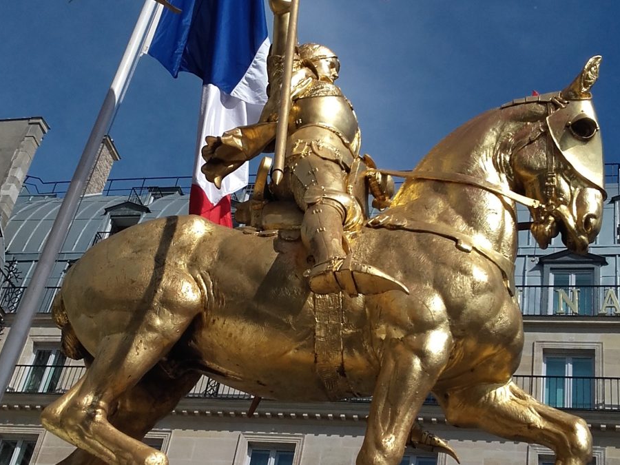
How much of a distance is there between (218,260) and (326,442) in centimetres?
2015

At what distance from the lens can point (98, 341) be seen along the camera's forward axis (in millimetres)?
6435

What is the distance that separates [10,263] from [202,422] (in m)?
11.6

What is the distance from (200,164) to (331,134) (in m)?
2.44

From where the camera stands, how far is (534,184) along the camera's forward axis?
641 cm

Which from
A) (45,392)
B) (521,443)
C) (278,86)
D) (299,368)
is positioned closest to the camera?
(299,368)

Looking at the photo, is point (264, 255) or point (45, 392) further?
point (45, 392)

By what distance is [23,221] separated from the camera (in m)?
37.7

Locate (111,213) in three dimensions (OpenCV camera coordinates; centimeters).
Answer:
(-714, -69, 3670)

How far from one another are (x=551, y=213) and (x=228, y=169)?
228 centimetres

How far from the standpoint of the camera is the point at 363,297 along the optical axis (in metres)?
6.07

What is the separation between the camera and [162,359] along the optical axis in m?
6.54

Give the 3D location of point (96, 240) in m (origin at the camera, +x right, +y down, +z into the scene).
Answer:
(-7.34, 0.28, 35.04)

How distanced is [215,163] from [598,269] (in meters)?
24.3

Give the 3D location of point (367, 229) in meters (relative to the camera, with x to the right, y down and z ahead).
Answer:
(0.36, -0.02, 6.36)

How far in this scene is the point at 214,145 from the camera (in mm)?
7147

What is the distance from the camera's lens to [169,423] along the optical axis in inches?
1083

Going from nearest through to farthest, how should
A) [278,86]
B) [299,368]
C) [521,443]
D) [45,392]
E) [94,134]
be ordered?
[299,368], [278,86], [94,134], [521,443], [45,392]

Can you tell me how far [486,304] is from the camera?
19.2 ft

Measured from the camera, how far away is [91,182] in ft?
133

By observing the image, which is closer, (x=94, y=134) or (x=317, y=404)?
(x=94, y=134)

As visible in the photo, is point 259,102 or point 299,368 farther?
point 259,102

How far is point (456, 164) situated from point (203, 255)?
1711 millimetres
